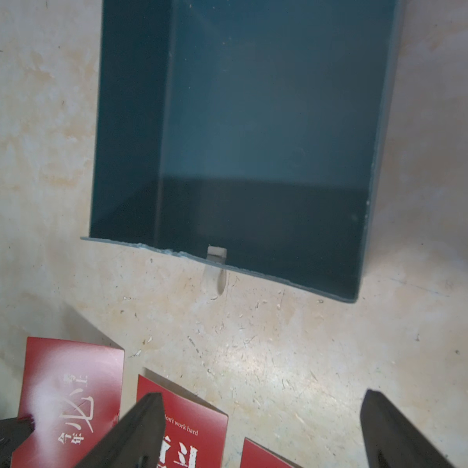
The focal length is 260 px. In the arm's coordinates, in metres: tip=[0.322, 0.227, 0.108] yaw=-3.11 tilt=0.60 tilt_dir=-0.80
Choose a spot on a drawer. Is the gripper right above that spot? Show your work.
Drawer: at (260, 122)
Going straight down, the gripper lands at: (324, 319)
Offset right in the picture ≈ -0.046 m
Offset up in the picture ≈ 0.129 m
Picture right, in the arm's axes = (cos(yaw), sin(yaw)) = (cos(-3.11), sin(-3.11)) = (-1.000, -0.032)
Picture up, in the arm's axes = (-sin(yaw), cos(yaw)) = (0.032, -1.000)
Move = offset right × picture right + offset up × picture up = -0.046 × (-1.000, -0.032) + 0.129 × (0.032, -1.000) = (0.050, -0.128) m
Target = tip + move = (0.322, 0.227) + (0.050, -0.128) = (0.372, 0.099) m
Length of the move = √(0.050² + (-0.128)²) = 0.137 m
Lined up (within 0.02 m)? 0.137 ≥ 0.02, so no
